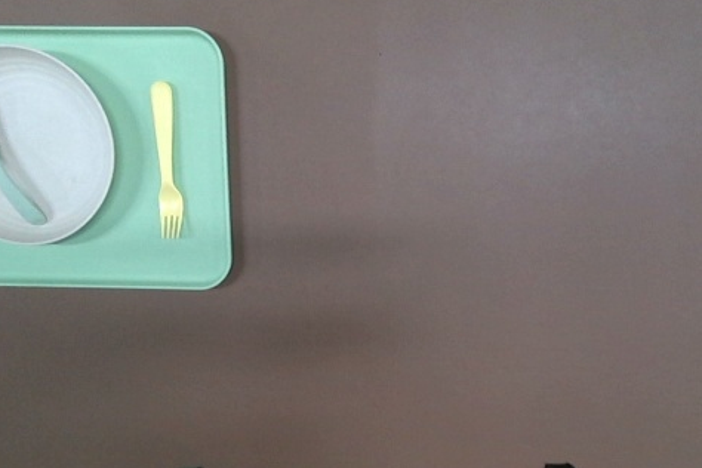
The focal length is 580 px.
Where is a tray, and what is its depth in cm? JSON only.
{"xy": [119, 251], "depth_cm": 61.0}
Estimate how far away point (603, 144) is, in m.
0.58
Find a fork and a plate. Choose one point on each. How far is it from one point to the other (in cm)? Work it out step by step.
Fork: at (162, 95), depth ≈ 57.5 cm
Plate: at (46, 117), depth ≈ 58.3 cm
Gap across the image ≈ 12.5 cm
Depth gap = 58.3 - 57.5 = 0.8 cm
Total distance = √(gap across the image² + depth gap²) = √(12.5² + 0.8²) = 12.5 cm
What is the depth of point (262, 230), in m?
0.60
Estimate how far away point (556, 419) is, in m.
0.63
